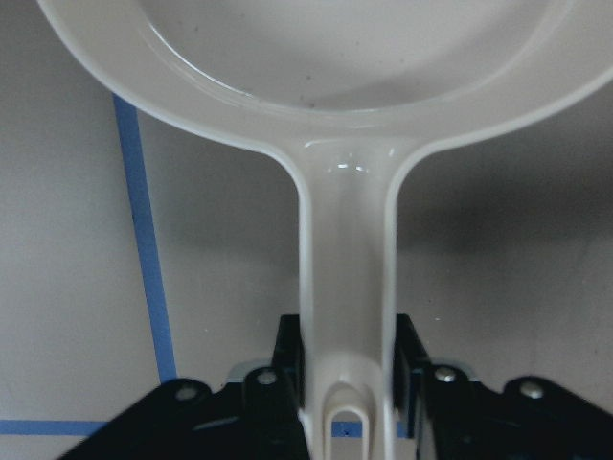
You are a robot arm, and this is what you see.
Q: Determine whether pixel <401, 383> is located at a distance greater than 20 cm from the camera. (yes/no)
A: no
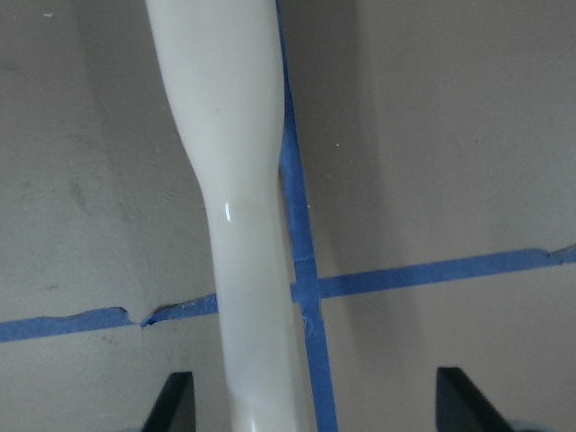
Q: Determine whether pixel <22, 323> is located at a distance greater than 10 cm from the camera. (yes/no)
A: yes
